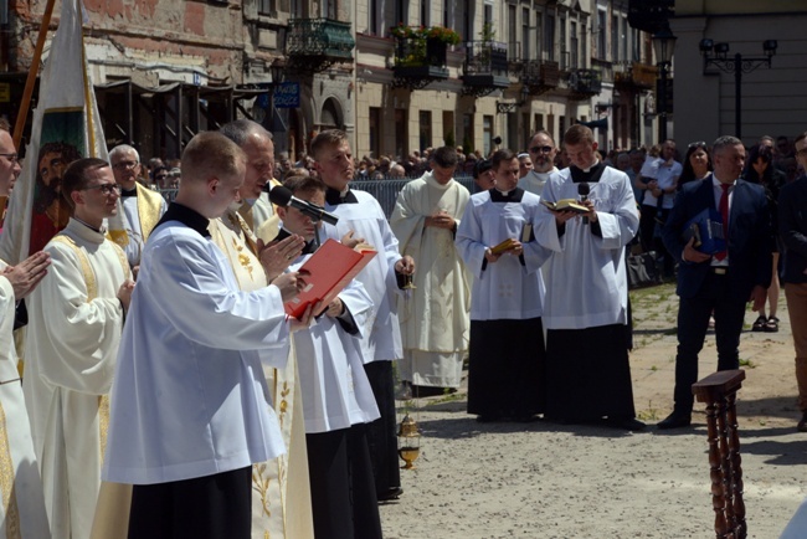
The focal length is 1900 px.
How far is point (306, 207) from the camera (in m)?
6.67
